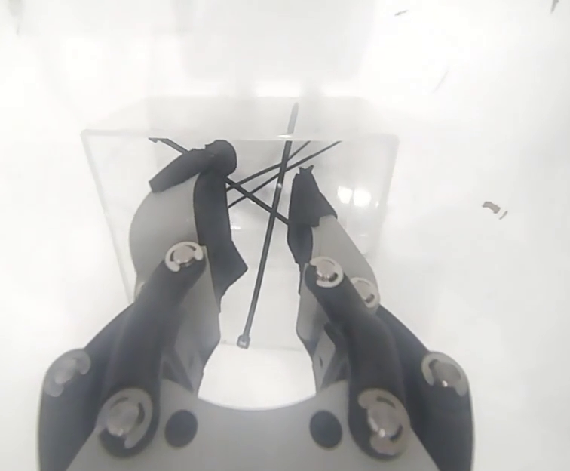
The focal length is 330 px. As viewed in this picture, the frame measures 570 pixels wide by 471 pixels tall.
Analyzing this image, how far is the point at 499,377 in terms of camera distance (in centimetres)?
21.1

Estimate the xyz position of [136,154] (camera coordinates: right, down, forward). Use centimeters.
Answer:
(-6.7, -3.7, 14.3)

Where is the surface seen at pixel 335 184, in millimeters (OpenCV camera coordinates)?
(22, -24, 148)

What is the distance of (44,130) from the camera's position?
138mm

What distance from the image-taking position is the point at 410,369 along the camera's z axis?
0.08 metres

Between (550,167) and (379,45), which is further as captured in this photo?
(550,167)

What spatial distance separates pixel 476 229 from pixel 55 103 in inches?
7.59

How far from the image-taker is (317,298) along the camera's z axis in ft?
0.29

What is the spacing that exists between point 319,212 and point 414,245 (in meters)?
0.07

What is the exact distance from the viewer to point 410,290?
180 millimetres

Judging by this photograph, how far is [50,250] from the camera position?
17.9 centimetres

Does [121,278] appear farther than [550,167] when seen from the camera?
Yes

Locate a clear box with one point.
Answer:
(106,202)

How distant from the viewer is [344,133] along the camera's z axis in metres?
0.13

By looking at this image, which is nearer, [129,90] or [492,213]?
[129,90]

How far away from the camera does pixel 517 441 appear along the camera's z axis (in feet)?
0.80

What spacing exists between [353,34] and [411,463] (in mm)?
119

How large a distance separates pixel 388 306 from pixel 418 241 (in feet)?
0.14
